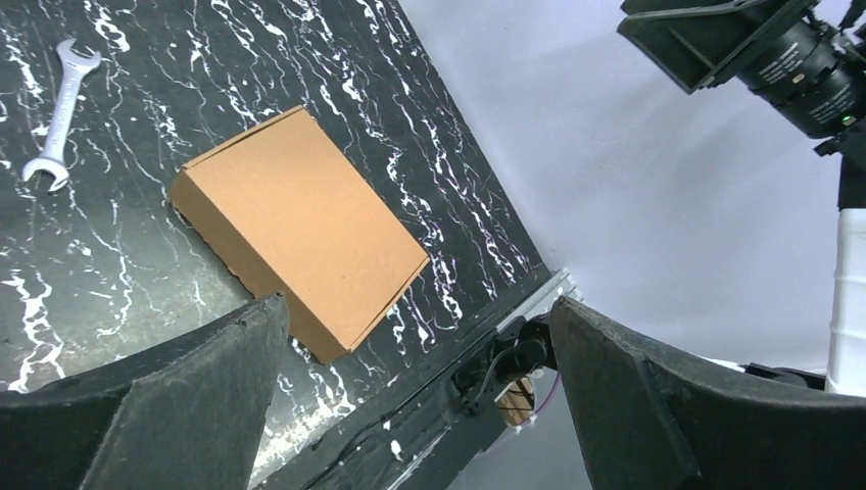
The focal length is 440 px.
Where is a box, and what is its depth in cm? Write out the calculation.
Position in the image: (272, 194)
Edges: (226, 142), (380, 320)
Size in pixels = √((380 - 226)² + (320 - 142)²) = 235 px
Physical size ≈ 26.2 cm
Depth = focal length · physical size / size in pixels = 440 · 26.2 / 235 = 49.1 cm
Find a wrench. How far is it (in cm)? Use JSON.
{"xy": [80, 65], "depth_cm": 46.8}
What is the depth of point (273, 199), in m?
0.49
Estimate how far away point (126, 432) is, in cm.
6.8
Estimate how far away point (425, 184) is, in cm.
74.2
